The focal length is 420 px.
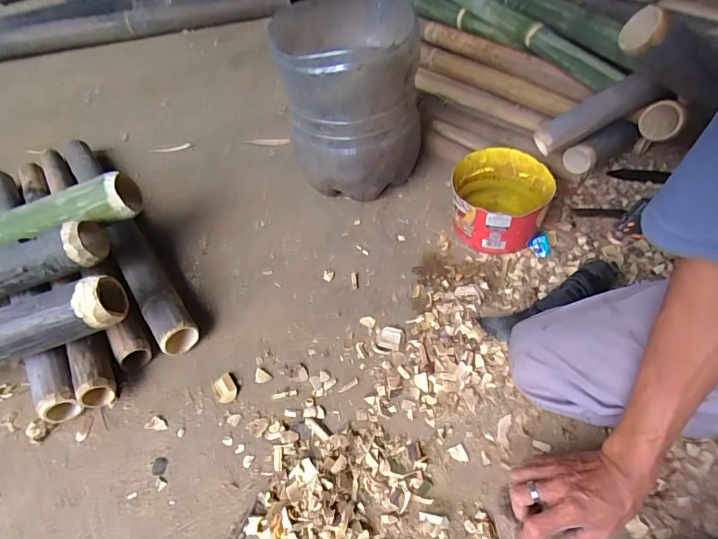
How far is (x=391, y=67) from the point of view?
1.954 ft

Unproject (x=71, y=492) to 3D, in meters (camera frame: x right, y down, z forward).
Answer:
(-0.353, 0.274, 0.513)

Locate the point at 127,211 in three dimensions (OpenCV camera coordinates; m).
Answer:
(-0.343, -0.085, 0.635)

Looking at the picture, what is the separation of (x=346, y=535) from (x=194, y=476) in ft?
0.67

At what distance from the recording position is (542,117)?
815mm

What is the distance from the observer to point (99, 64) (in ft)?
3.85

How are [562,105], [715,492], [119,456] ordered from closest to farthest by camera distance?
[715,492]
[119,456]
[562,105]

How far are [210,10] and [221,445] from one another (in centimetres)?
129.5

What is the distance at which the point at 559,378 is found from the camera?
0.47 m

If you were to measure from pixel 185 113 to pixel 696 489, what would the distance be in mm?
1195

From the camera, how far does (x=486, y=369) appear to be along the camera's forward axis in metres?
0.57

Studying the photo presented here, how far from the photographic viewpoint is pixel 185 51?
4.119 ft

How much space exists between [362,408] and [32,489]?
422mm

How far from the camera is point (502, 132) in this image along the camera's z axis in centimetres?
80.3

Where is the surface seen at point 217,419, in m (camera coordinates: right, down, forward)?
(-0.190, 0.202, 0.565)

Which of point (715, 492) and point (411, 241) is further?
point (411, 241)

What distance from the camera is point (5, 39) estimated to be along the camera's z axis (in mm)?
1300

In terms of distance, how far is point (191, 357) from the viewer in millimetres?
623

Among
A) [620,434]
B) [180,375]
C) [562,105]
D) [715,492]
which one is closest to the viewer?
[620,434]

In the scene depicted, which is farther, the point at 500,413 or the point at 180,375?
the point at 180,375

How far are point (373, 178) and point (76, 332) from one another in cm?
48.1

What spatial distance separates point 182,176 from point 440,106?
56.3 cm

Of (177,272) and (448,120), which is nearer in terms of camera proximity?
(177,272)
